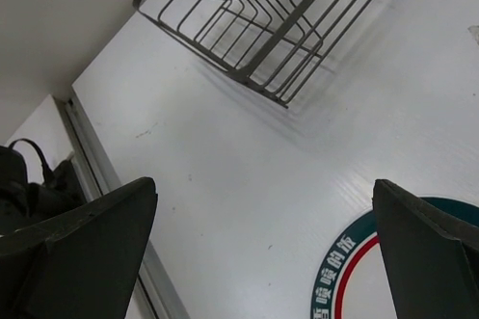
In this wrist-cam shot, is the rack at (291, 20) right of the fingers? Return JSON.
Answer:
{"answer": true}
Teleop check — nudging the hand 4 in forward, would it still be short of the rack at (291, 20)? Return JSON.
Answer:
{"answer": true}
